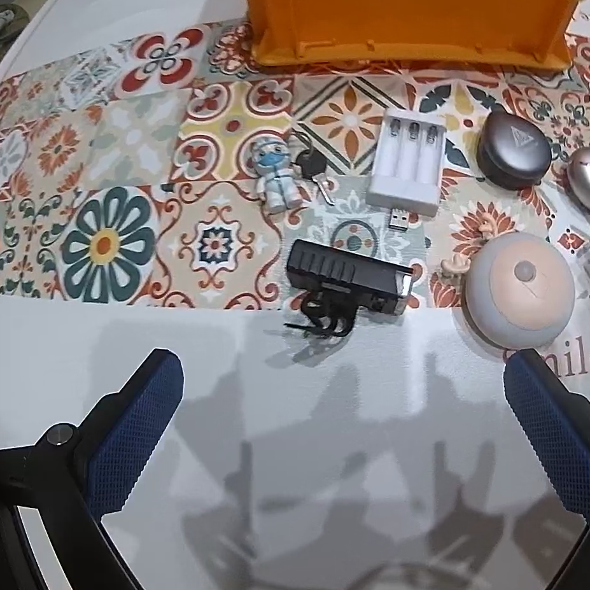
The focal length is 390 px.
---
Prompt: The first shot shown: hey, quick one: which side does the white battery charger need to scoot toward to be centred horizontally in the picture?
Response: Left

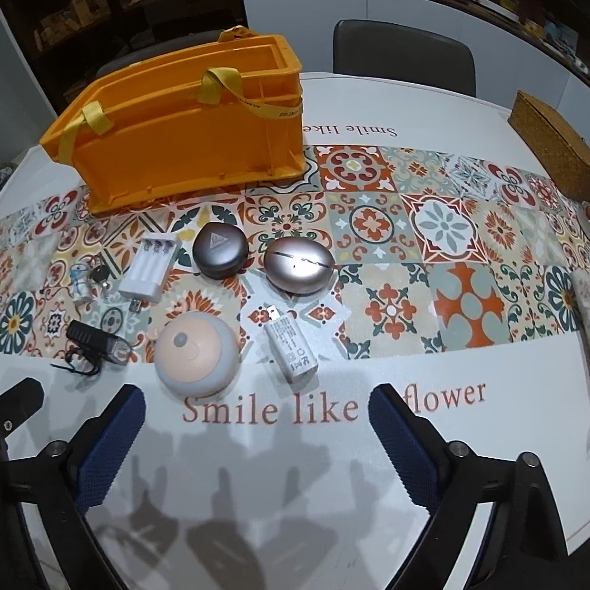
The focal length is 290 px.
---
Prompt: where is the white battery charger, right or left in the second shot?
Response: Left

